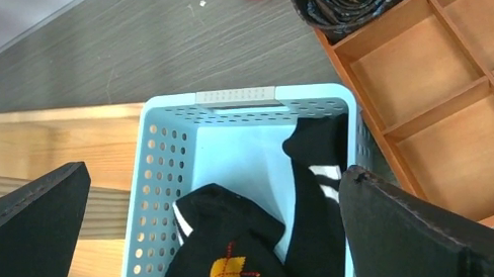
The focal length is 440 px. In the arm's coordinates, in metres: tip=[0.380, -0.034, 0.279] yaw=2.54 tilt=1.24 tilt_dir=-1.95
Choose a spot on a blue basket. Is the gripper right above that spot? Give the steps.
Blue basket: at (213, 134)
Going straight down, the gripper lands at: (386, 219)
Gap right in the picture: about -0.168 m
Gap up in the picture: about 0.097 m
Picture right, in the arm's axes = (cos(yaw), sin(yaw)) = (cos(2.54), sin(2.54)) = (-0.824, 0.566)
Picture up, in the arm's axes = (-sin(yaw), cos(yaw)) = (-0.566, -0.824)
Move = gap right * picture right + gap up * picture up = -0.168 * (-0.824, 0.566) + 0.097 * (-0.566, -0.824) = (0.084, -0.175) m
Goal = tip + move = (0.380, -0.034) + (0.084, -0.175) = (0.464, -0.209) m
Length of the move = sqrt(0.084^2 + (-0.175)^2) = 0.194 m
Lined up (within 0.02 m)? 0.194 >= 0.02, so no
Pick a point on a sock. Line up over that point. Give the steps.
Sock: at (314, 147)
Going straight down, the gripper lands at: (386, 219)
Gap right in the picture: about -0.040 m
Gap up in the picture: about 0.056 m
Picture right, in the arm's axes = (cos(yaw), sin(yaw)) = (cos(2.54), sin(2.54)) = (-0.824, 0.566)
Picture up, in the arm's axes = (-sin(yaw), cos(yaw)) = (-0.566, -0.824)
Move = gap right * picture right + gap up * picture up = -0.040 * (-0.824, 0.566) + 0.056 * (-0.566, -0.824) = (0.001, -0.069) m
Goal = tip + move = (0.380, -0.034) + (0.001, -0.069) = (0.381, -0.103) m
Length of the move = sqrt(0.001^2 + (-0.069)^2) = 0.069 m
Lined up before moving (within 0.02 m)? 0.069 >= 0.02, so no
